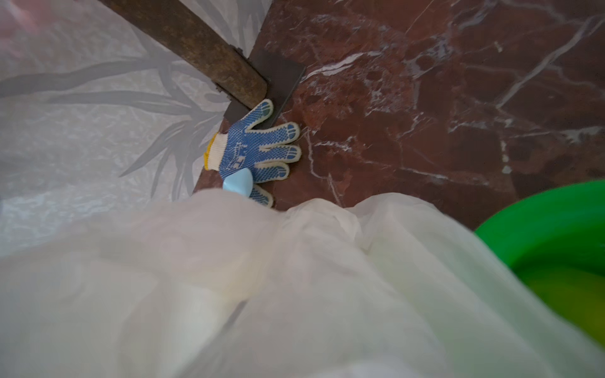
- Determine the axial distance between the fingertips and the blue-dotted work glove at (255, 150). Round it.
- 28 cm
- What side-to-side motion aligns the claw with the blue-dotted work glove at (255, 150)? Round it.
- left by 7 cm
